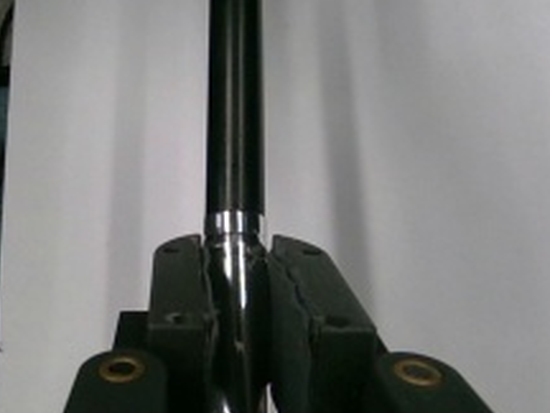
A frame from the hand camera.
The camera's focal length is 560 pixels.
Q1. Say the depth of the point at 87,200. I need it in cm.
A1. About 21.7 centimeters.

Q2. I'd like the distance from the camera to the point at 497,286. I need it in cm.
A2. About 21.2 centimeters.

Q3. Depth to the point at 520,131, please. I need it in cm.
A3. About 23.7 centimeters.

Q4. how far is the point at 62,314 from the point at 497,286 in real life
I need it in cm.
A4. About 16.0 centimeters.

